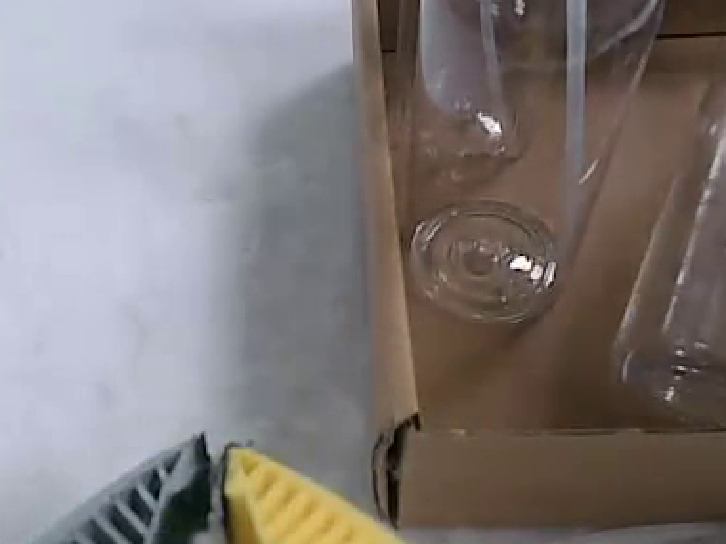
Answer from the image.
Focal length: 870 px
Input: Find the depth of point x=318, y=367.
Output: 9.2 in
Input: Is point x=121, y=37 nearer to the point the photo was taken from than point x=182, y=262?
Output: Nope
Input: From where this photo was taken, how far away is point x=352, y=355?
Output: 9.3 in
